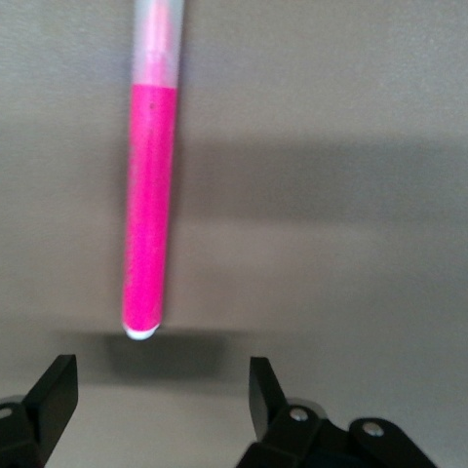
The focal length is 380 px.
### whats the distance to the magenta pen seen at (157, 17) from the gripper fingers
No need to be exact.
5 inches

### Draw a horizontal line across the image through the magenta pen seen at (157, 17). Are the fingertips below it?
yes

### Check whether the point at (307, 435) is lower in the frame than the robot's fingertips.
yes

